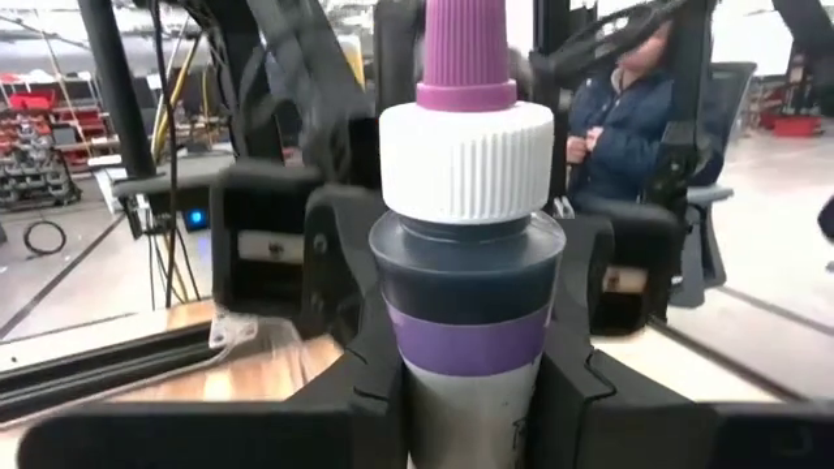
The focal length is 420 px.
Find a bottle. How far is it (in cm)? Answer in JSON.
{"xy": [467, 248], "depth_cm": 5.9}
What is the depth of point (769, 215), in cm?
292.6
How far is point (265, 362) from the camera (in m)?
0.445
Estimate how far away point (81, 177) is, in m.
4.405
